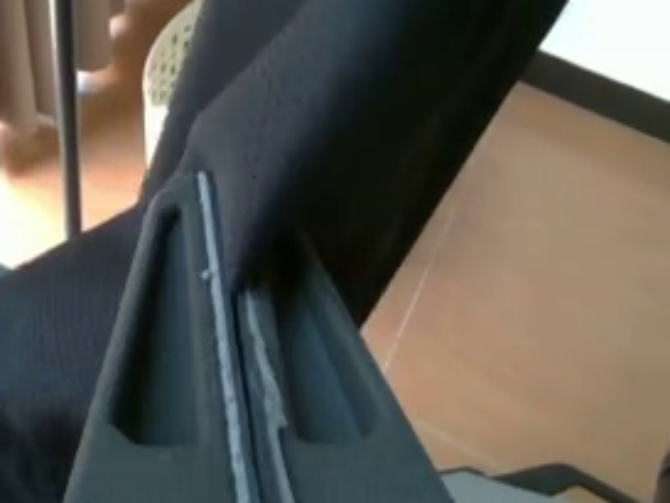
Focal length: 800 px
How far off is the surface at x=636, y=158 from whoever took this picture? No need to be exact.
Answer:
1.8 meters.
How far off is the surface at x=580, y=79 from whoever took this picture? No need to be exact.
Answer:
1.8 meters.
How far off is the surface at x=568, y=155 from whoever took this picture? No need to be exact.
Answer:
1.7 meters.
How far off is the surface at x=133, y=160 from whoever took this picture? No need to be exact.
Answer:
1.5 meters.
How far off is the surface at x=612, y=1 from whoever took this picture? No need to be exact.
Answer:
1.7 meters.
